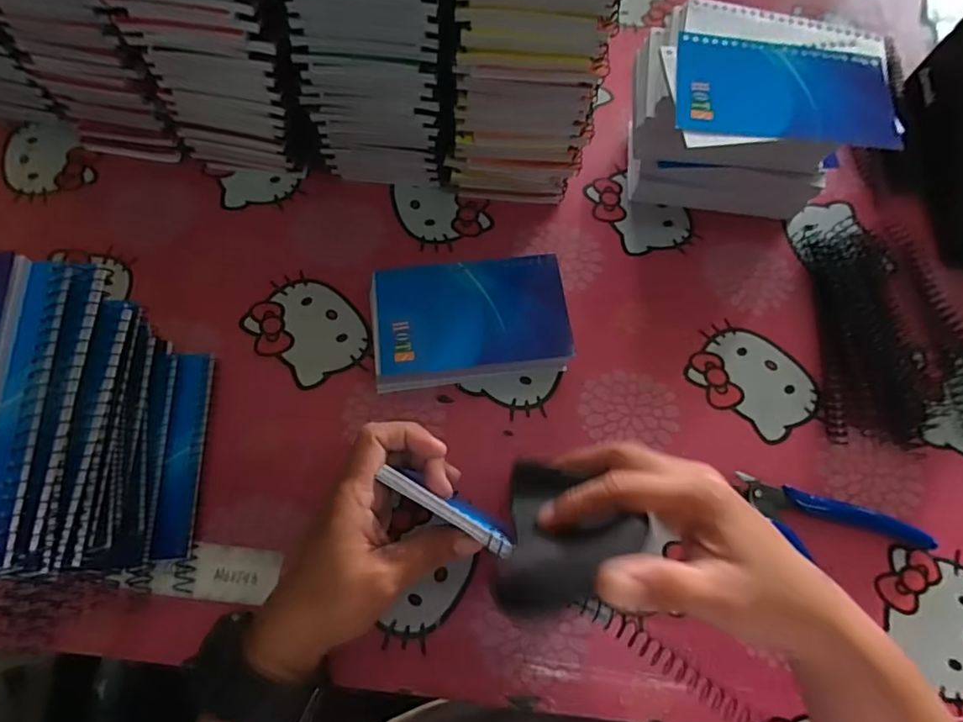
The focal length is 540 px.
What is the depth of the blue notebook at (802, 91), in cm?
33.6
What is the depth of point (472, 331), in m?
0.369
